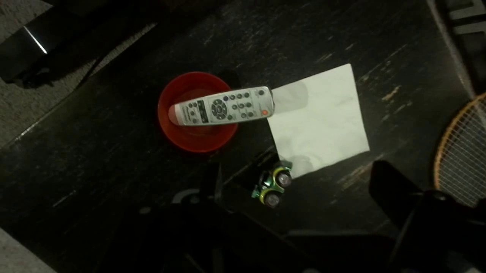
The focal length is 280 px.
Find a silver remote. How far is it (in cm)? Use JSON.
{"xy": [228, 108], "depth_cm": 40.4}
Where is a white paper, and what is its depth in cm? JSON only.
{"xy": [322, 117], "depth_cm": 49.6}
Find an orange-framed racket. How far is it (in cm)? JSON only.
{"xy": [461, 151], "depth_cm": 56.0}
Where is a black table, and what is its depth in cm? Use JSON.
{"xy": [113, 163], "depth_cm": 46.1}
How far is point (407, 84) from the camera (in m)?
0.51
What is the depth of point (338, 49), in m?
0.47
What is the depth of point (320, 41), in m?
0.47
